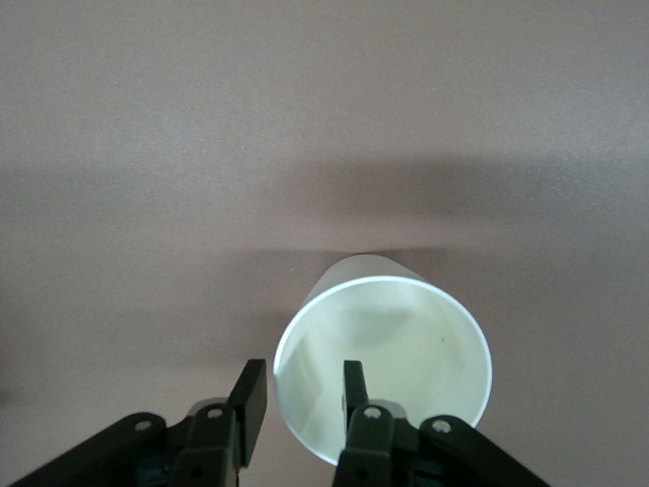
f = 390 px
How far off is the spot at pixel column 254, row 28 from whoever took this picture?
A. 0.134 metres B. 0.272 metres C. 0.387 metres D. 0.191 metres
D

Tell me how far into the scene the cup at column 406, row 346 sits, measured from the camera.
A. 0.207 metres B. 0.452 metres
A

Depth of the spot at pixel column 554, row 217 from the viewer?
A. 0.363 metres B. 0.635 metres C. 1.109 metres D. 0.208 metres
D

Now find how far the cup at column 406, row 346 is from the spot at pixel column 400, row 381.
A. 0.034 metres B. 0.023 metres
B

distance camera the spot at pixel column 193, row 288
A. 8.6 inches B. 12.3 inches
A

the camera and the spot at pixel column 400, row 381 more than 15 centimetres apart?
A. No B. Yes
B

